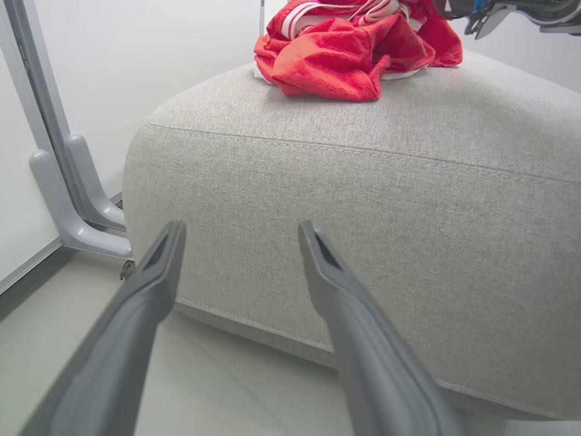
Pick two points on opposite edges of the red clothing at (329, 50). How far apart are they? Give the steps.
Real size ≈ 24.0 cm
Endpoints: (254, 50), (462, 50)
Size in the image = 462 - 254 = 208 px
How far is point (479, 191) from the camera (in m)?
0.205
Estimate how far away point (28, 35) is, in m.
0.424
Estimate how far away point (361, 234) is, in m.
0.236
